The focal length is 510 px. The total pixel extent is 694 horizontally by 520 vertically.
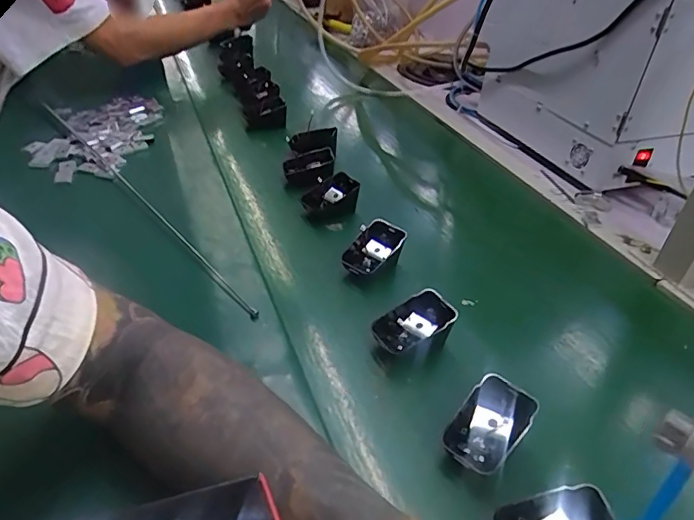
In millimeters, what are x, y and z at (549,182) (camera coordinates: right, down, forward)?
(289, -111, 726)

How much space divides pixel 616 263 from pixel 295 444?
0.449m

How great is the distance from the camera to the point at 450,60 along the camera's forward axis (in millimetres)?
1017

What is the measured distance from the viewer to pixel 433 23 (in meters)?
1.064

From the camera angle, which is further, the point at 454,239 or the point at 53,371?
the point at 454,239

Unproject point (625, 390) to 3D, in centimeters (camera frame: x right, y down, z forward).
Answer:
(27.4, 12.8, 50.0)

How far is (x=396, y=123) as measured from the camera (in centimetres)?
95.0

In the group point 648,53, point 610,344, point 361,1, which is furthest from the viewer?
point 361,1

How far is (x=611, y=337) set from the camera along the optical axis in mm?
521

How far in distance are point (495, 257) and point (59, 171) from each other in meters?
0.578

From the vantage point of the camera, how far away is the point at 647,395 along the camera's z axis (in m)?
0.490

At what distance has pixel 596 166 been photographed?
2.234 feet

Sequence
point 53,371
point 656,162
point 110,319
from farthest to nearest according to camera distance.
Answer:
point 656,162 > point 110,319 > point 53,371

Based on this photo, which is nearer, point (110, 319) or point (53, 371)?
point (53, 371)

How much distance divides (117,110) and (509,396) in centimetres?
74.6

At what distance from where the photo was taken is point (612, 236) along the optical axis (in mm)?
597

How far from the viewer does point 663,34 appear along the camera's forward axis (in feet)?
1.904

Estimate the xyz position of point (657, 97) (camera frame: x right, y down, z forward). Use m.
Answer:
(0.439, -0.230, 0.720)

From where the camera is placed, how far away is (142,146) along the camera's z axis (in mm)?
733

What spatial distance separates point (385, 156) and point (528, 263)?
0.890 feet

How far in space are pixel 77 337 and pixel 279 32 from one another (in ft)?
5.132

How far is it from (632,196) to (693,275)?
0.184 meters

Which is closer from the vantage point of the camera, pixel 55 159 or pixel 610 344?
pixel 610 344
